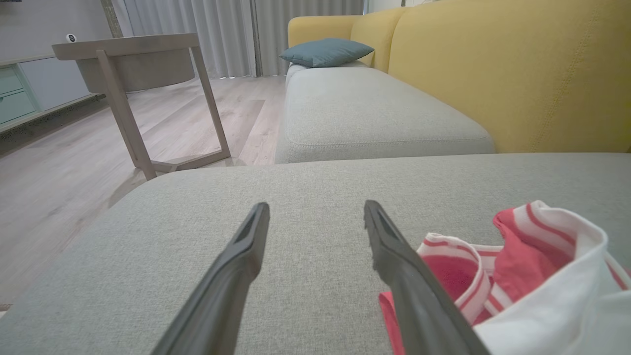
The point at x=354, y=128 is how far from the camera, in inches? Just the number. 23
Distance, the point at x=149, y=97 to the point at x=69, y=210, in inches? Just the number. 80
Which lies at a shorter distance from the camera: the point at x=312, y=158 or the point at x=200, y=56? point at x=312, y=158
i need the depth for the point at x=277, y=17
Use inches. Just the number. 121
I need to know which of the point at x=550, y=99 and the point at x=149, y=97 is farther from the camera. point at x=149, y=97
